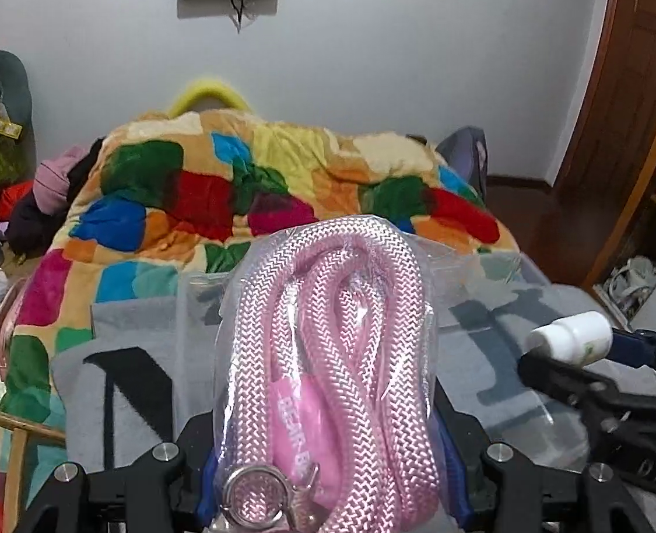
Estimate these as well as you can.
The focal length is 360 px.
proximity winner the surface at (515, 202) vs the surface at (276, 80)	The surface at (276, 80).
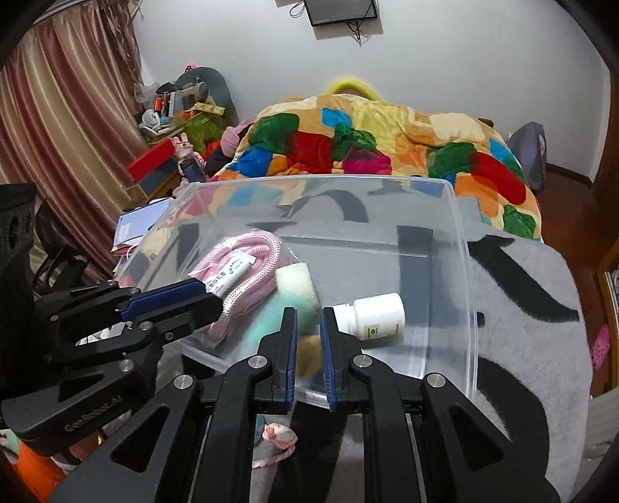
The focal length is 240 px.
proximity winner the surface at (285, 322) vs the surface at (173, 234)	The surface at (285, 322).
